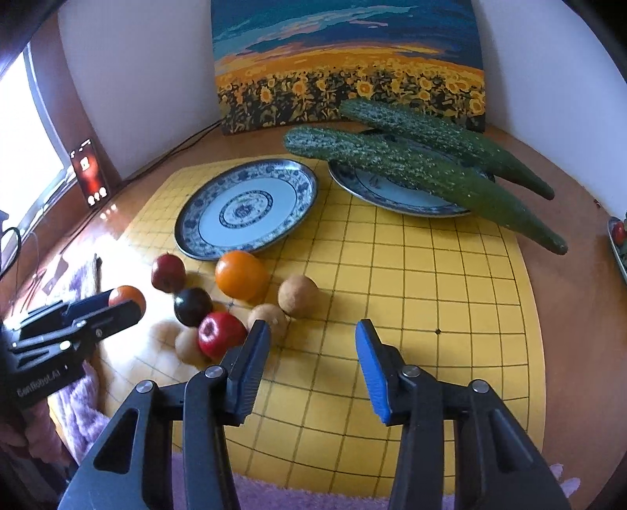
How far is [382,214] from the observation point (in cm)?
20.0

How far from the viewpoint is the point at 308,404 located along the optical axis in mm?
120

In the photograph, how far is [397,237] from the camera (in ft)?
0.600

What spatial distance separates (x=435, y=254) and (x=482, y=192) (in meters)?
0.061

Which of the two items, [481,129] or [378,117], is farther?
[481,129]

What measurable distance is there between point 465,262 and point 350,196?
120mm

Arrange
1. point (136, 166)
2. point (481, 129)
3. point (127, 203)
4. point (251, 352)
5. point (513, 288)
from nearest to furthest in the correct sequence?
point (251, 352)
point (513, 288)
point (481, 129)
point (127, 203)
point (136, 166)

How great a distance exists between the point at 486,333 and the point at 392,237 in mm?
103

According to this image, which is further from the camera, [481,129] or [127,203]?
[127,203]

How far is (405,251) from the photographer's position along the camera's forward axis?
17.4cm

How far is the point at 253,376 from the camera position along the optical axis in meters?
0.081

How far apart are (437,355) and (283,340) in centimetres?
9.7

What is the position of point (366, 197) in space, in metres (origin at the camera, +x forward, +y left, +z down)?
(0.188, -0.043, -0.053)

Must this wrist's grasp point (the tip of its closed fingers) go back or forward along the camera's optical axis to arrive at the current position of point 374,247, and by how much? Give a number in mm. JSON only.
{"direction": "forward", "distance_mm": 51}

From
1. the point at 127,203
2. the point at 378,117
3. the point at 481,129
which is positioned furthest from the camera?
the point at 127,203

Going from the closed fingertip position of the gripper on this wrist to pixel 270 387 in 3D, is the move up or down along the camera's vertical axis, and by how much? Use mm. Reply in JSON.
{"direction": "down", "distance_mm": 37}

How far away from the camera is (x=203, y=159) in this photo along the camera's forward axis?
0.359 metres

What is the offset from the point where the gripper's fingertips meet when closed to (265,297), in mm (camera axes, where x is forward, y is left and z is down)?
(39, 36, -12)

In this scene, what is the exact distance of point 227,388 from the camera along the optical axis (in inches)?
2.70

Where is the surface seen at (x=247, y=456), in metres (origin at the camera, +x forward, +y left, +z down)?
(0.103, 0.039, 0.111)

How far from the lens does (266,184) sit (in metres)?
0.249

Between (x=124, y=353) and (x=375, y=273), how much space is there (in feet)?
0.727

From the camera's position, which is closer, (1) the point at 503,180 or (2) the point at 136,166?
(1) the point at 503,180

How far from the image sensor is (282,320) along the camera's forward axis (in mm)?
139

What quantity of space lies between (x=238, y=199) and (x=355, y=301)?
0.542ft

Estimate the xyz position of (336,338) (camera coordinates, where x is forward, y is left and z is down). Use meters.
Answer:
(0.142, -0.014, 0.046)

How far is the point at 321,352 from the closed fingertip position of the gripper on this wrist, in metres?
0.020
